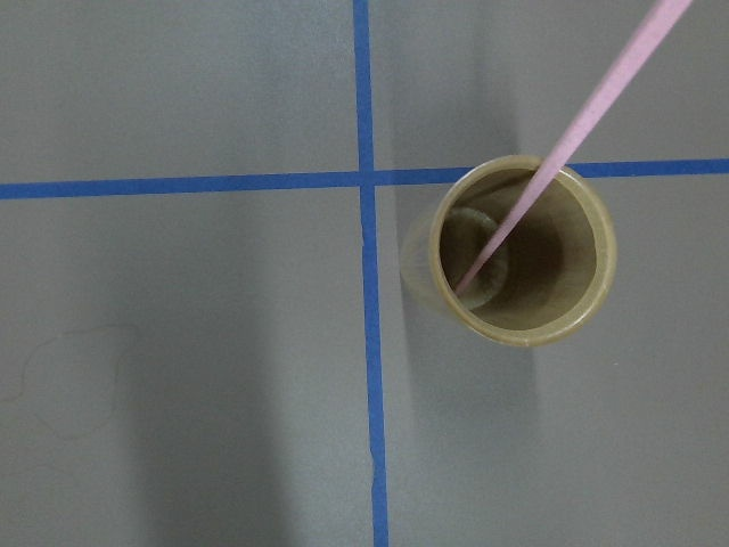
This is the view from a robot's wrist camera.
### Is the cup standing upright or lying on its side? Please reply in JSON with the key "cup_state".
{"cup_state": "upright"}

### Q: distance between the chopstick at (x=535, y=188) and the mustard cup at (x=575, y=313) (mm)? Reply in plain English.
distance from the chopstick at (x=535, y=188) to the mustard cup at (x=575, y=313) is roughly 57 mm

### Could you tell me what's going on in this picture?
A tan cup with a long pink stick in it is seen from above on a grey surface marked with crossing blue lines.

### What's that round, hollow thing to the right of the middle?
A tan cup

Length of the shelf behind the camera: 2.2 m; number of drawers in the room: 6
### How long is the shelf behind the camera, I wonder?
2.2 m

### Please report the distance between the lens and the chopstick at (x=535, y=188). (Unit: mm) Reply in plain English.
From where the picture was taken, the chopstick at (x=535, y=188) is about 226 mm away.

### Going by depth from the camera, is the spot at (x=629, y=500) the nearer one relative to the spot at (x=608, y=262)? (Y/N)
N.

